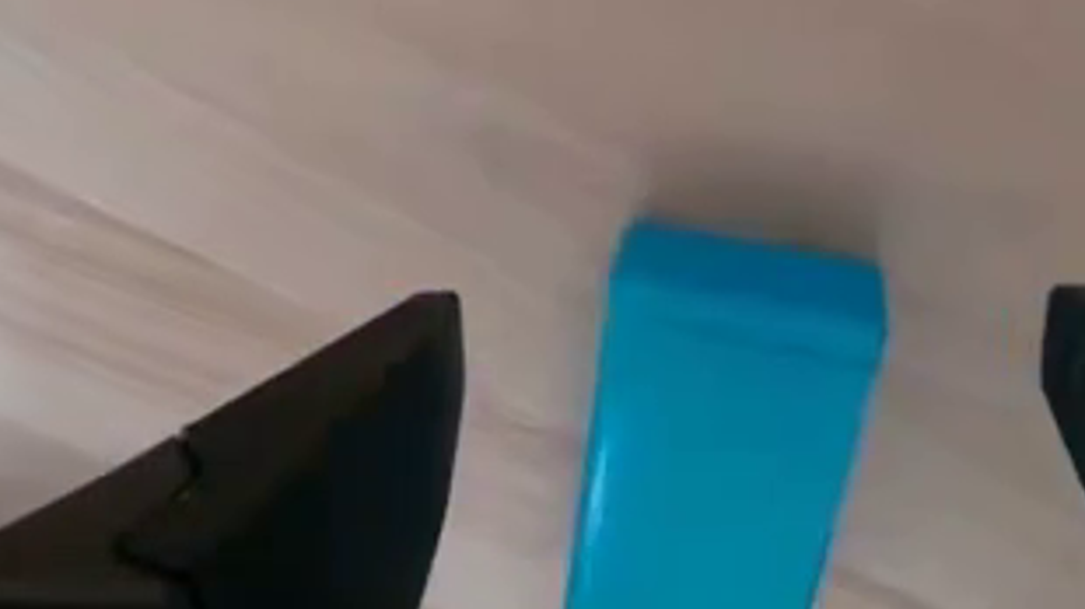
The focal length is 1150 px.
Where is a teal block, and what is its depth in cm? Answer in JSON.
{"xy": [722, 442], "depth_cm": 14.7}
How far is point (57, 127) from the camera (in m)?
0.16
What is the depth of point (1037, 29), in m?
0.14
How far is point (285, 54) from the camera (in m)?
0.15
